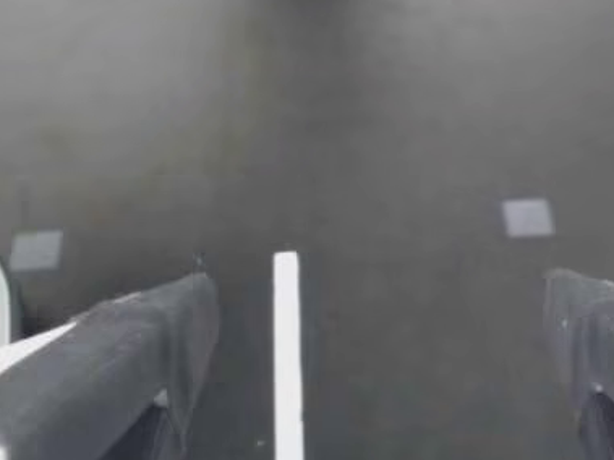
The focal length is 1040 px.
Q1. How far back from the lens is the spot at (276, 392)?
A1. 0.395 metres

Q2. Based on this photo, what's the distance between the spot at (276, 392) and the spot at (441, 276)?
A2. 0.083 metres

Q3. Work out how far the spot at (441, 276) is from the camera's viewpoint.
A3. 0.419 metres

